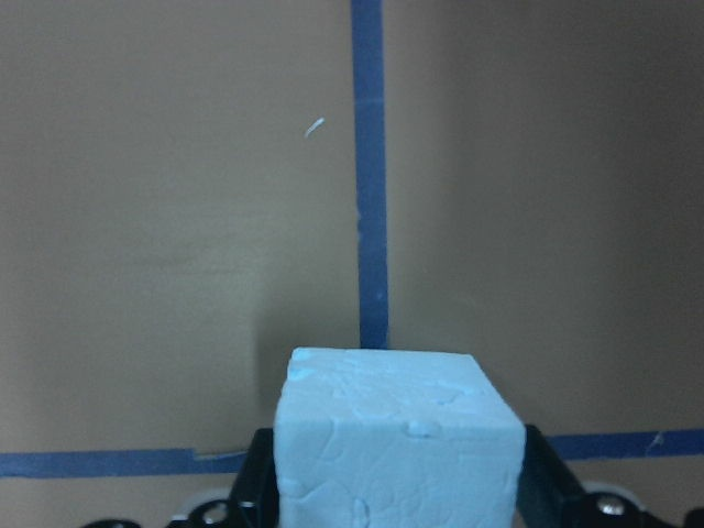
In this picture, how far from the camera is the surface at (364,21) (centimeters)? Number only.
16.3
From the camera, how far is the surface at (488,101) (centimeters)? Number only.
16.7
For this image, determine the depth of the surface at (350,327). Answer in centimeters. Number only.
17.7
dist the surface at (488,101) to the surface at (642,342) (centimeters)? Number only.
10.0
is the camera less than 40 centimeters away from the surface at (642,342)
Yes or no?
yes
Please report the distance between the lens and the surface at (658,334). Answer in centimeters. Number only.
17.9
